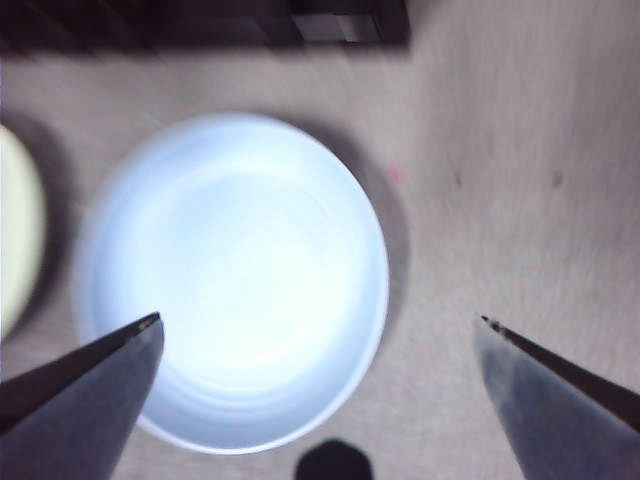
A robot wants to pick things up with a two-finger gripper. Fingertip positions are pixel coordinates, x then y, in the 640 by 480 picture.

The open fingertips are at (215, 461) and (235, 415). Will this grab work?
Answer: Yes

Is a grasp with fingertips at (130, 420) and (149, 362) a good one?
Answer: No

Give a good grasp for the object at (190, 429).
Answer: [[284, 457], [296, 396]]

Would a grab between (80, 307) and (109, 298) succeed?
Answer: Yes

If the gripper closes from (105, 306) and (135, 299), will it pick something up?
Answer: No

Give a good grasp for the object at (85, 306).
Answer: [[77, 303], [110, 291]]

